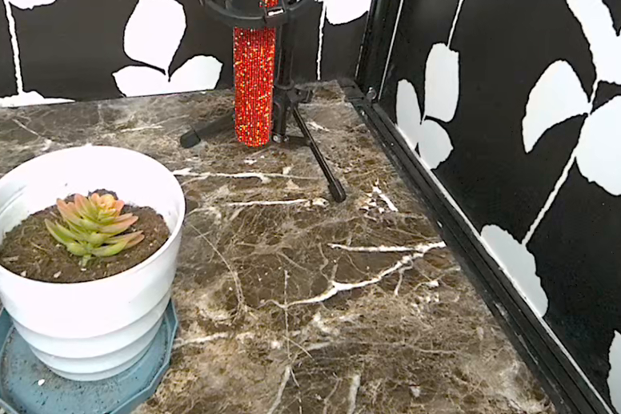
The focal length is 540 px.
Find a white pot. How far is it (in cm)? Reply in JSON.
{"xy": [88, 327], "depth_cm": 33.1}
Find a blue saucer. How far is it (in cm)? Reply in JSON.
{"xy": [51, 403], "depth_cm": 37.5}
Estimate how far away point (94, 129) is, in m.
0.622
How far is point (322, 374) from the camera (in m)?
0.415
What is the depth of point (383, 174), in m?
0.604
